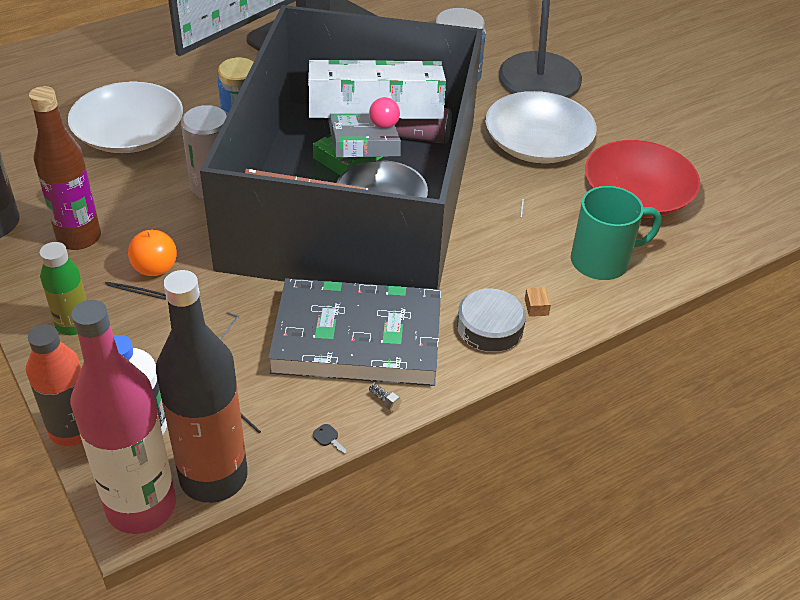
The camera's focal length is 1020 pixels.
Tell me the distance from the viewpoint to the bowl located at (125, 116). In feet, please. 5.2 feet
Tell me the distance from the viewpoint to the bottle located at (200, 398). In feet, please. 3.2 feet
Tell me the distance from the viewpoint to the surface at (397, 238). In feet, please. 4.1 feet
Tell me the distance from the viewpoint to the surface at (17, 88). In feet, please. 5.4 feet
Tell me the distance from the viewpoint to the surface at (424, 315). In feet, please. 4.2 feet
Tell me the distance from the viewpoint to the surface at (98, 309). In feet, please. 2.9 feet
Depth check: which is nearer the camera, the surface at (208, 551) or the surface at (266, 0)? the surface at (266, 0)
